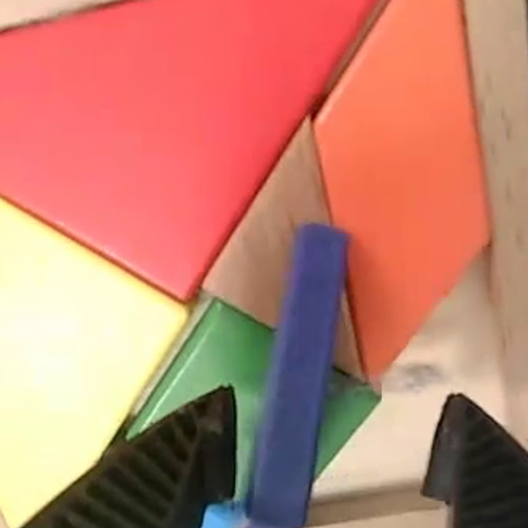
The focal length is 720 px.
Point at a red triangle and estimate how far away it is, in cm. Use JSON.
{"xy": [120, 124], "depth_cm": 11.6}
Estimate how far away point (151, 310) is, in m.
0.127
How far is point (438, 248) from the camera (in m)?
0.120
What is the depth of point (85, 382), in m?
0.134
